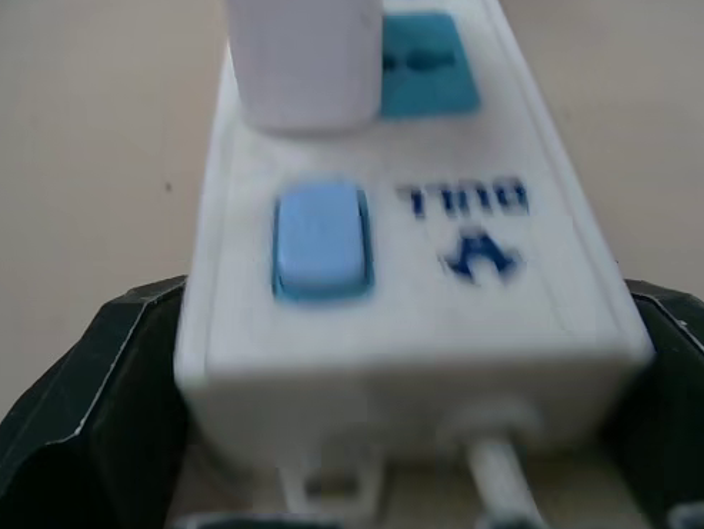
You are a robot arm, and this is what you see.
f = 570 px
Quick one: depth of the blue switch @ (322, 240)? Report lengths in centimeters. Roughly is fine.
7 cm
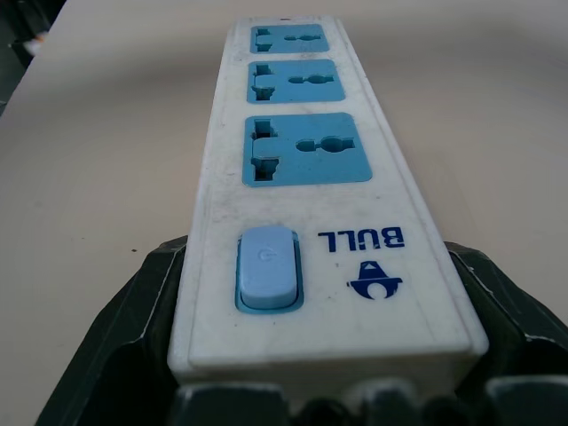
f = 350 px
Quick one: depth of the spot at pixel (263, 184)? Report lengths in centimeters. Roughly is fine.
9 cm
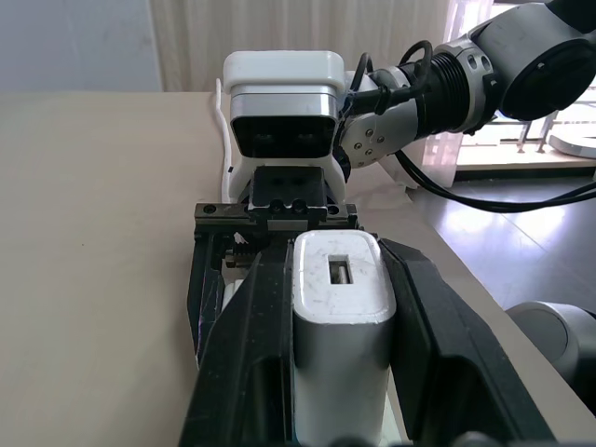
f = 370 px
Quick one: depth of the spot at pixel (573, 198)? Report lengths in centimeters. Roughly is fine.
27 cm
